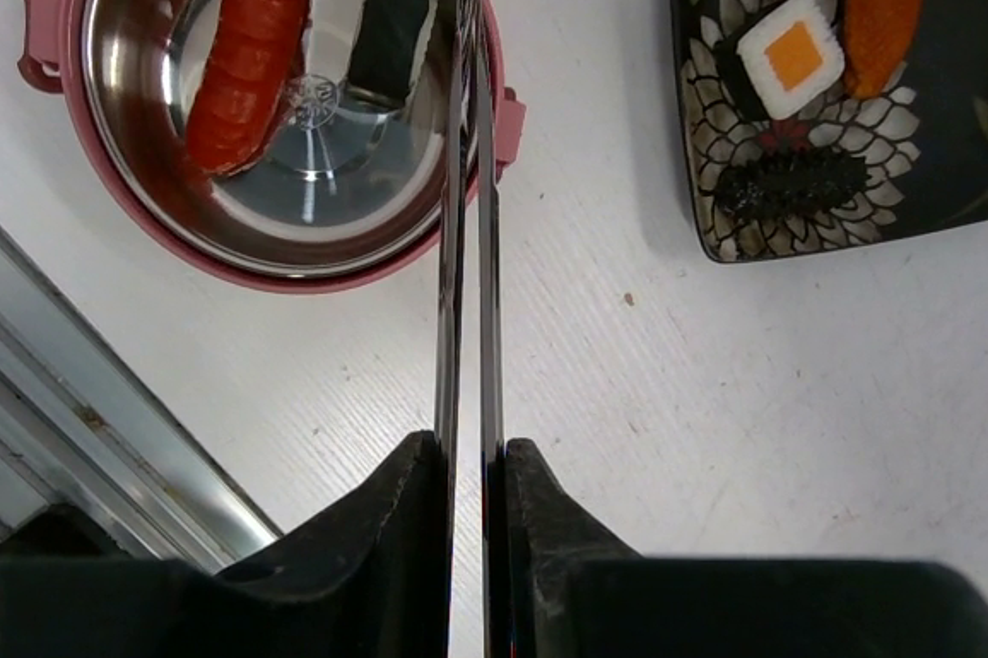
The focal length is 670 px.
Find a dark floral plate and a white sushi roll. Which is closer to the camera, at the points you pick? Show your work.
Dark floral plate: at (956, 142), depth ≈ 32.4 cm
White sushi roll: at (792, 53), depth ≈ 28.0 cm
Compare the depths: 28.0 < 32.4
Answer: white sushi roll
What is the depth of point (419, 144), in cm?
29.3
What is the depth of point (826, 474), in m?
0.379
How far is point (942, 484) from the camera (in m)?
0.394
